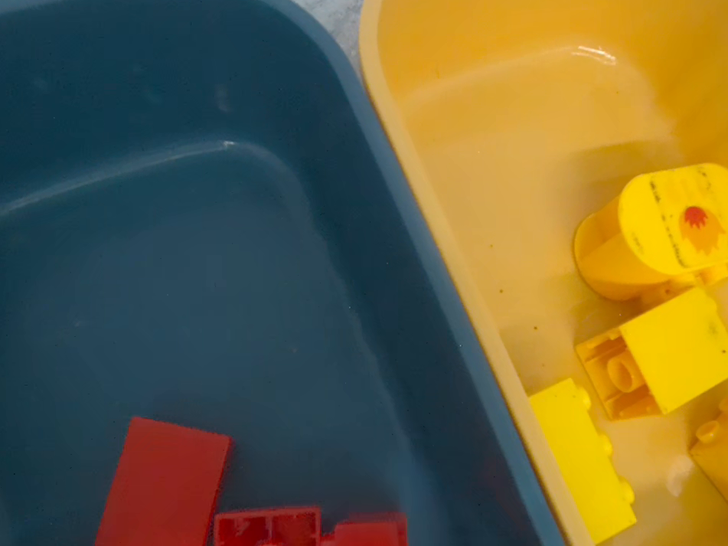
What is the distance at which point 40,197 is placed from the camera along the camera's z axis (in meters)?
0.197

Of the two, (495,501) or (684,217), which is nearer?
(495,501)

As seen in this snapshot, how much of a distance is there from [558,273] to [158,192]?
0.163 meters

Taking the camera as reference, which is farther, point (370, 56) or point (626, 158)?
point (626, 158)

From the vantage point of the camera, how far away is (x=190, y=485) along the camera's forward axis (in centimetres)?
16.0

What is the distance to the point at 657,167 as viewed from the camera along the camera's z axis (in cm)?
23.7

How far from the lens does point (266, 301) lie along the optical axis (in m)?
0.196

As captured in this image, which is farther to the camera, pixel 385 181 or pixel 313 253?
pixel 313 253

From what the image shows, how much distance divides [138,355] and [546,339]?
156mm

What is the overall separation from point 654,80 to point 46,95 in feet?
0.806

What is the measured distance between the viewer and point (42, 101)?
0.574 ft

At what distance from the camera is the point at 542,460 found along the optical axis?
0.127 metres

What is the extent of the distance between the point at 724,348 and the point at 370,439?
0.131m

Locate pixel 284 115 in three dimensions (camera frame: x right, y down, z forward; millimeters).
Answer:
(-28, -51, 192)

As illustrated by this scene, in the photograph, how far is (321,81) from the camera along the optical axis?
0.164 meters

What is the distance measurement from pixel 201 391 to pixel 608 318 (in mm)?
165

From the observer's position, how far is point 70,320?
0.187 m

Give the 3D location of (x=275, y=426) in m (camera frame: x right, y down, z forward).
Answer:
(-0.031, 0.052, 0.182)

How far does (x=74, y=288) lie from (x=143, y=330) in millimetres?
28

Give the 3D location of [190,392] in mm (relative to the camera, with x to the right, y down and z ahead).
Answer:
(-62, 41, 183)

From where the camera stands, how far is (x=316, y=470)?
17.8cm

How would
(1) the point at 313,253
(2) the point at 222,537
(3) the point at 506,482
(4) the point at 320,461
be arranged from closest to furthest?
(3) the point at 506,482
(2) the point at 222,537
(4) the point at 320,461
(1) the point at 313,253

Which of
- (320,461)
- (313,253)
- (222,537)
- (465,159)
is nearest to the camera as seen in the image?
(222,537)
